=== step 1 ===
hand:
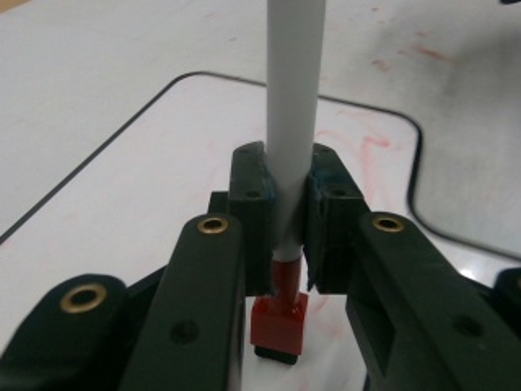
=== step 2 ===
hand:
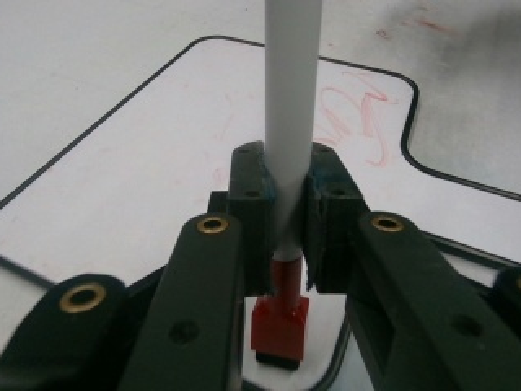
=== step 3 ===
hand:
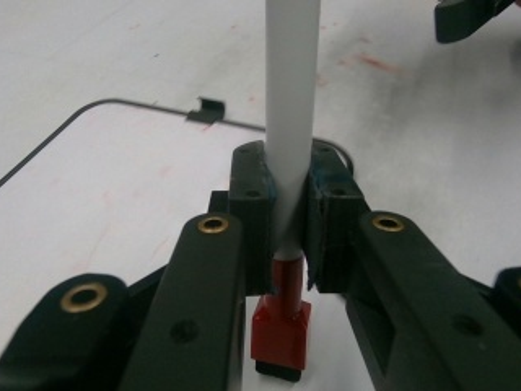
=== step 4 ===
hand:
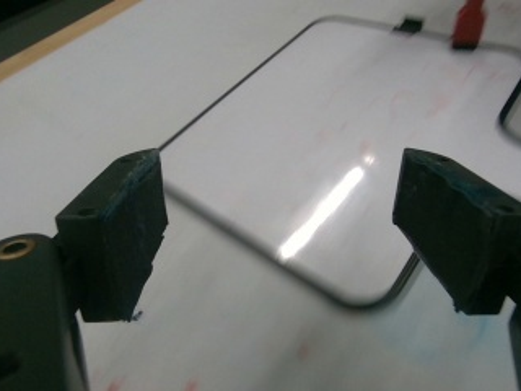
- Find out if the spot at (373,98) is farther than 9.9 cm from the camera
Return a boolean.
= true
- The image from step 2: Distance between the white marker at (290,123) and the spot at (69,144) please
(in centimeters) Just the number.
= 15.3
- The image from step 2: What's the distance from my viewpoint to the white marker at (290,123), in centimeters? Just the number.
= 8.2
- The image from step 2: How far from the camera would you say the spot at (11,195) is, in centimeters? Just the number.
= 16.6
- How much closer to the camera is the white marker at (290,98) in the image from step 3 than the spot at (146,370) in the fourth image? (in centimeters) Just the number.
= 6.3
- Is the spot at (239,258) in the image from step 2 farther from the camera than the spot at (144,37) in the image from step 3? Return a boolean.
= false
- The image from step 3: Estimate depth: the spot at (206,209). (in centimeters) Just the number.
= 15.7
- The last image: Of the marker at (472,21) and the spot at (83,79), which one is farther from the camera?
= spot at (83,79)
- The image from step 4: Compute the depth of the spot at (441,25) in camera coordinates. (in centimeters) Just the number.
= 26.6
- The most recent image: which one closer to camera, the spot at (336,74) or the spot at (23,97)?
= spot at (336,74)
